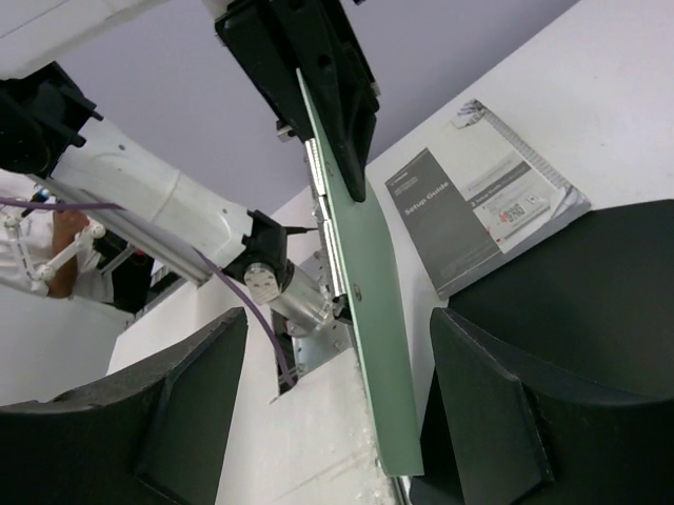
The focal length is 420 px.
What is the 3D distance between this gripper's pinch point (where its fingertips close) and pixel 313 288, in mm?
410

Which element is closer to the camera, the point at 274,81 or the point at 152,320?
the point at 274,81

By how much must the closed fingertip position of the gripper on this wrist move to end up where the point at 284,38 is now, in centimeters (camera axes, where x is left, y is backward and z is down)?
(3.2, -9.2, -15.1)

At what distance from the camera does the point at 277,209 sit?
0.828 meters

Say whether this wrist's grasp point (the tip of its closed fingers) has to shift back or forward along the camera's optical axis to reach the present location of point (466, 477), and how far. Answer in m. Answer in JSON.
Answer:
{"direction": "back", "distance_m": 0.039}

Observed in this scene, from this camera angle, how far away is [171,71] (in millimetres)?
631

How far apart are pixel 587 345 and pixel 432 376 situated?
0.476 ft

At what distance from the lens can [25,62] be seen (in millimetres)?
307

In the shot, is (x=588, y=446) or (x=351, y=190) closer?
(x=588, y=446)

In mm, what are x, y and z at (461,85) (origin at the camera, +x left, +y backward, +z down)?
(-212, -730, -301)

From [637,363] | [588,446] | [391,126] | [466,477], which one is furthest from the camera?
[391,126]

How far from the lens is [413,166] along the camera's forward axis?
0.634 m

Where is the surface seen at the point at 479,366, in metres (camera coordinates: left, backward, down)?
(-0.032, -0.097, 0.026)

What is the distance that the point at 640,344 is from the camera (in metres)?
0.327

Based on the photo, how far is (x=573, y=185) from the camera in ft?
1.435

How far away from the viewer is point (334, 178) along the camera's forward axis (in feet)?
0.712

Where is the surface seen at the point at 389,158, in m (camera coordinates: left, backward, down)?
(-0.080, -0.706, -0.166)

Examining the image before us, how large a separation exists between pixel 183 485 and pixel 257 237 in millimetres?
400

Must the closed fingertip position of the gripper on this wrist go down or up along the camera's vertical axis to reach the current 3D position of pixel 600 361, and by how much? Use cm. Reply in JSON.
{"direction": "down", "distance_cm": 6.4}

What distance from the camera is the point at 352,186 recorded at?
0.244m

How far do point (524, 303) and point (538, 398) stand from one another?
368mm

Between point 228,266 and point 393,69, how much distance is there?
444mm

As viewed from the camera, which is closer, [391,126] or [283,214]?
[391,126]

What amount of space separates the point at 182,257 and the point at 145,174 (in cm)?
43.5

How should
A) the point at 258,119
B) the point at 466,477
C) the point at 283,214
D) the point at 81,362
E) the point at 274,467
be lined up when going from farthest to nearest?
the point at 81,362
the point at 283,214
the point at 258,119
the point at 274,467
the point at 466,477

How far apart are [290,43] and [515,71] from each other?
51.2 cm

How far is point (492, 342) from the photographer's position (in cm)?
10.7
